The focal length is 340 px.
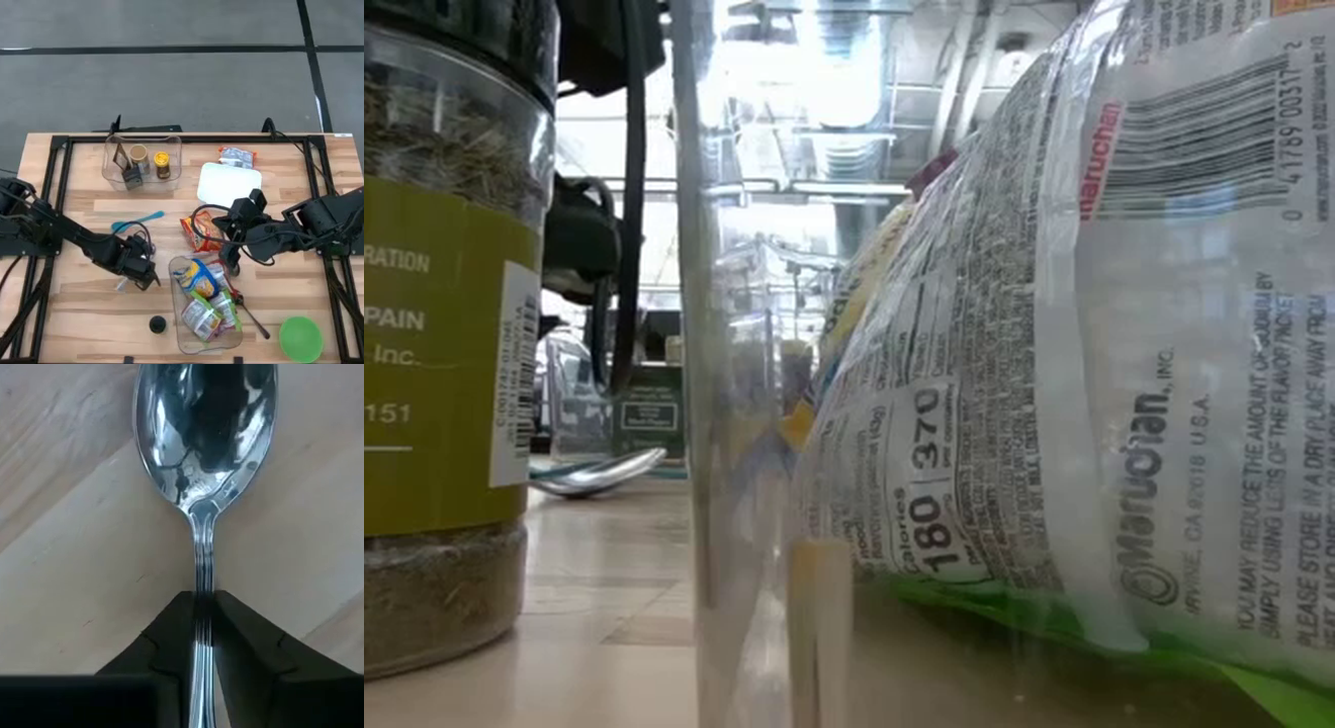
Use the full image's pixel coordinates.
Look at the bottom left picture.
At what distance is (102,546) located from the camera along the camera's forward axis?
98 mm

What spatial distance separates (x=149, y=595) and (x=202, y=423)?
52 mm

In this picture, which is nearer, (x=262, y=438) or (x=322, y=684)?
(x=322, y=684)

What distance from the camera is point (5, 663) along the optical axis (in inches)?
4.11

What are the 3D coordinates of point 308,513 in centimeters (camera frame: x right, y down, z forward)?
(3.7, -1.0, 9.8)

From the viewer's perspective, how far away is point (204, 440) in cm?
9.0

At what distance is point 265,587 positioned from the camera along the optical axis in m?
0.102

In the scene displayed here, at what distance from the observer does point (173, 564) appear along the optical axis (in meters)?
0.100

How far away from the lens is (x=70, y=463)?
0.092 metres

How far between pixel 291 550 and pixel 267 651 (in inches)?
1.64

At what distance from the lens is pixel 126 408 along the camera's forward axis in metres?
0.090

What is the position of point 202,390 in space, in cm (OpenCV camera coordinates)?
(0.5, -4.1, 8.8)

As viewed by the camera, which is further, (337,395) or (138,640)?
(337,395)

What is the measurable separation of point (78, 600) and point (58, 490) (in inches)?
1.31

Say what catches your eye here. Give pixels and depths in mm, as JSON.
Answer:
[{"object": "metal spoon", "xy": [205, 436], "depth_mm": 90}]

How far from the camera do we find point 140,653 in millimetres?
65

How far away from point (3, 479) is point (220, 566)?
6.7 cm

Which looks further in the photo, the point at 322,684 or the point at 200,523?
the point at 200,523
